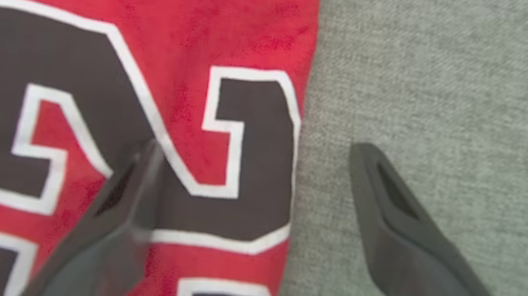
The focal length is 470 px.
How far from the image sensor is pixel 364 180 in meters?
0.09

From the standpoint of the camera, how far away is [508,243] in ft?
0.35

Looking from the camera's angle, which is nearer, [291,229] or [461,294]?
[461,294]

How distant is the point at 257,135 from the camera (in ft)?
0.34

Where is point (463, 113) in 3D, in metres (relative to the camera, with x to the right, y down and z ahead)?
(0.046, -0.008, 0.111)

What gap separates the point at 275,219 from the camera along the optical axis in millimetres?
100

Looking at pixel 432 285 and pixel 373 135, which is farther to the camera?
pixel 373 135

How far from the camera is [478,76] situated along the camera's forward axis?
0.11 metres

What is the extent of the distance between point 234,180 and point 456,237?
0.05 meters

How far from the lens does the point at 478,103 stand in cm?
11.2

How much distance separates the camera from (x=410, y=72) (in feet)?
0.37

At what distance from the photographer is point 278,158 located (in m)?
0.10

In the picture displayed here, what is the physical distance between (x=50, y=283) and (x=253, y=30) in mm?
66

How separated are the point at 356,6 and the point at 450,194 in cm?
4.9

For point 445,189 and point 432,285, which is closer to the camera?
point 432,285

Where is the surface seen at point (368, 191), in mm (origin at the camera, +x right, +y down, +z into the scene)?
(20, 8, 93)

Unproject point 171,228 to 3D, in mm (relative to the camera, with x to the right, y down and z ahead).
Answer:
(-19, 17, 98)

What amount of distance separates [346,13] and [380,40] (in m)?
0.01

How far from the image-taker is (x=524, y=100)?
0.11 meters
